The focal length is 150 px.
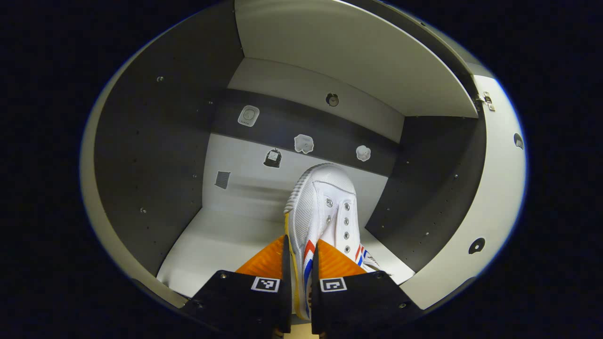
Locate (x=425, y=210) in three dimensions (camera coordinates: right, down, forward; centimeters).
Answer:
(28.2, 10.2, 24.8)

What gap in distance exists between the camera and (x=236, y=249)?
231 mm

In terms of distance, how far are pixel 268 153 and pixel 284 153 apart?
3.5 cm

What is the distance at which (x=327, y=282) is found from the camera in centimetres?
6.0

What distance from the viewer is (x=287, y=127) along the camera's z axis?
0.308 meters

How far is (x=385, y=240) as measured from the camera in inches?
13.17

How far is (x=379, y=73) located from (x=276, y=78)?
219 millimetres

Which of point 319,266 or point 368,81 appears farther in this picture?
point 368,81

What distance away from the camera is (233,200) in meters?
0.331

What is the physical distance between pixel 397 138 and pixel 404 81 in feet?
0.702

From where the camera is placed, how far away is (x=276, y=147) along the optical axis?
1.036 ft

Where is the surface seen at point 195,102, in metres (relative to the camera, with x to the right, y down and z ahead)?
(-0.155, -0.114, 0.155)

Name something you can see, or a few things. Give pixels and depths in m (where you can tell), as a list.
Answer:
- bottom shelf [221,230]: 0.265 m
- cabinet [155,155]
- white shoe [325,207]: 0.147 m

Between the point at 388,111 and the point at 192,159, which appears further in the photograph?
the point at 388,111

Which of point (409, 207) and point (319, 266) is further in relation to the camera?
point (409, 207)

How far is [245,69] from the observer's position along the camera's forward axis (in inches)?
9.74

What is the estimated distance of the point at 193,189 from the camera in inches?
9.81

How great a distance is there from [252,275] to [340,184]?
0.449 ft
